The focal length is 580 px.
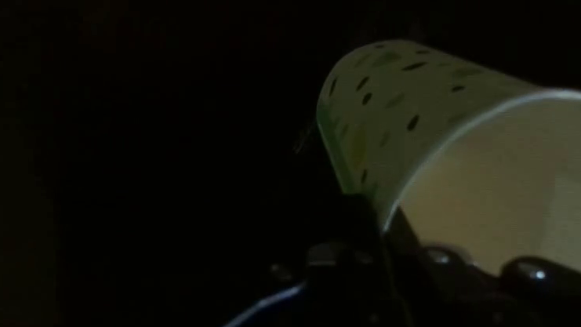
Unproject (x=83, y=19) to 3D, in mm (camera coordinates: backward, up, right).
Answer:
(-261, 66, -95)

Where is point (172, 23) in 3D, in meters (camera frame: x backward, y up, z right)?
(-0.278, 0.069, -0.057)

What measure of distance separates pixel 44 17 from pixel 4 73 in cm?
3.3

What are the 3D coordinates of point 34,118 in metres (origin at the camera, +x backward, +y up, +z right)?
(-0.282, 0.022, -0.127)

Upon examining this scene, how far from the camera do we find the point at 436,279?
0.370 feet

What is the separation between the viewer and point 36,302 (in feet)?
1.174

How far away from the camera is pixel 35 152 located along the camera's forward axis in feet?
0.960

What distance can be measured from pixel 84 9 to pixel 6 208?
12.2 centimetres

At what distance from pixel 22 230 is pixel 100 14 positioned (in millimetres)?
137

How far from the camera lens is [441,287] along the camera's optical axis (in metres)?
0.110

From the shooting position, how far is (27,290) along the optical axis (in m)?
0.349

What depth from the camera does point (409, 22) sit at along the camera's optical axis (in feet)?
1.074

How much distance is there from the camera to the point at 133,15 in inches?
10.56

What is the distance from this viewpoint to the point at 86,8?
0.258m

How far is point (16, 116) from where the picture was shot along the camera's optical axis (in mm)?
277
